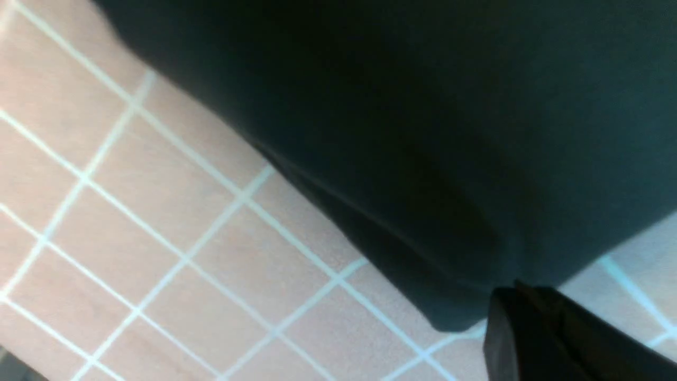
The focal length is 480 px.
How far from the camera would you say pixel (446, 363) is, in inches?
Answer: Close to 7.7 inches.
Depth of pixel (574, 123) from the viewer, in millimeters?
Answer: It's about 140 millimeters away.
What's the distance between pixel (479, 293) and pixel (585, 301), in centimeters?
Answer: Close to 4.0 centimeters.
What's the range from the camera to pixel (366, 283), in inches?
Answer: Around 7.3 inches.
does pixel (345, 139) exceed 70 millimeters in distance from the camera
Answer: yes
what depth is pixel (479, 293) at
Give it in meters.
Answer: About 0.167 meters from the camera.
